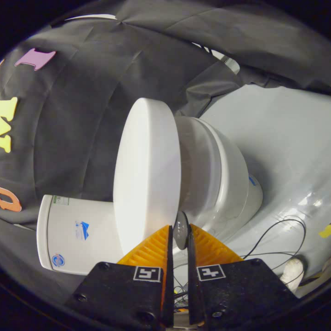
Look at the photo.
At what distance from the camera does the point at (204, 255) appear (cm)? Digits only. 8.1
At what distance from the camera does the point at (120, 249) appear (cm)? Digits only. 41.0
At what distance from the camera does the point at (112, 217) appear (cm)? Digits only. 52.4
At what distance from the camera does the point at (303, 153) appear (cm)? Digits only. 32.0
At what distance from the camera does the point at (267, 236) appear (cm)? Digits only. 34.6
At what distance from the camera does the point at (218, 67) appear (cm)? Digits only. 62.4
